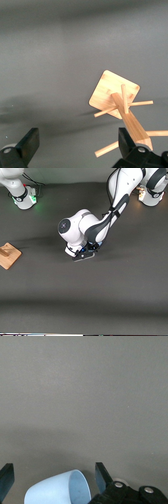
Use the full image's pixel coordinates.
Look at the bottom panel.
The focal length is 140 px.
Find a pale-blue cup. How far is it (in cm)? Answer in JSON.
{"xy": [59, 489], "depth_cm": 21.5}
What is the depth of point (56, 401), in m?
0.28
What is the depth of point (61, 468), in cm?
28.5
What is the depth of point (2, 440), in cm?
33.4
